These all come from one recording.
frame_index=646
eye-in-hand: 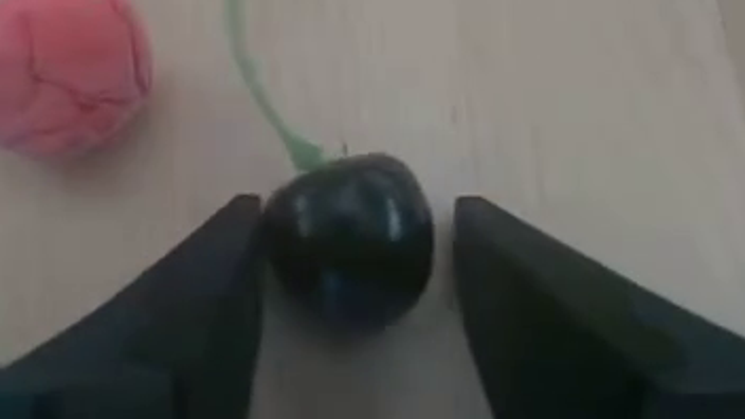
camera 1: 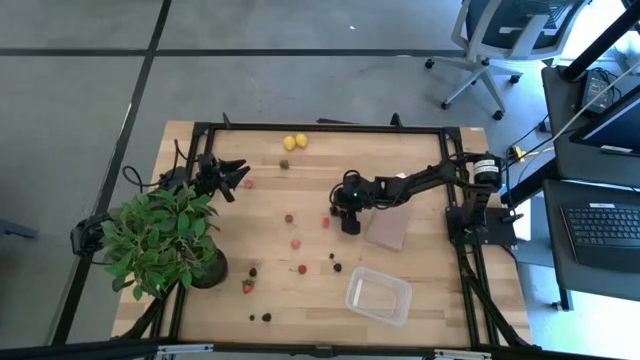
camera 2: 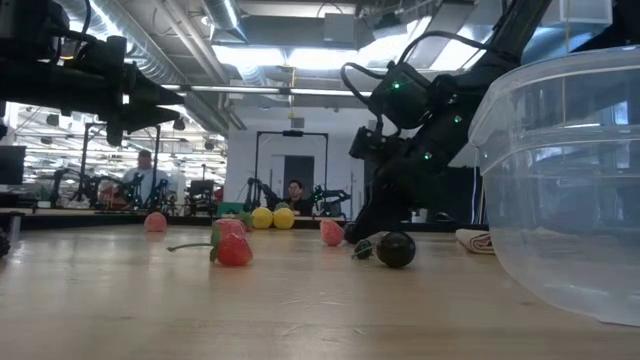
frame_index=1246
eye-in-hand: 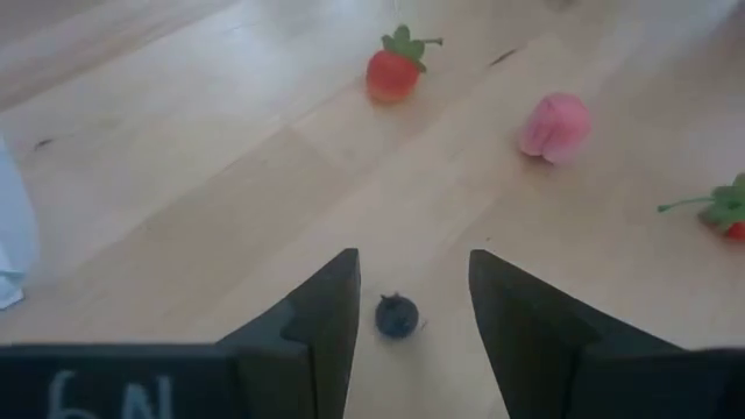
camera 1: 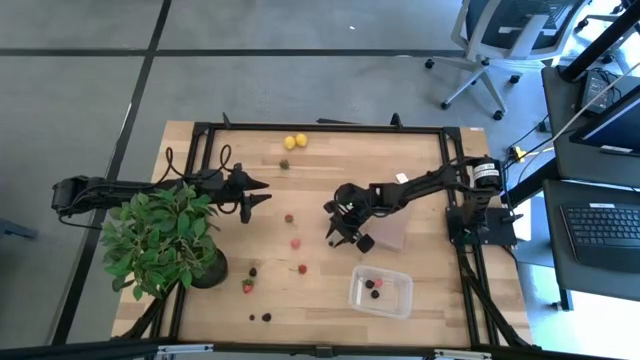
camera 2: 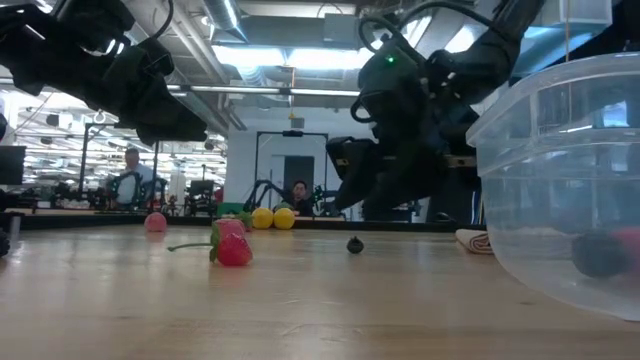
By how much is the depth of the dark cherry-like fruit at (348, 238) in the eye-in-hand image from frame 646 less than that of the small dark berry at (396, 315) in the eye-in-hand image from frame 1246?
5.5 centimetres
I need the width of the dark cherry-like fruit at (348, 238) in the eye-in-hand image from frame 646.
2.1 centimetres
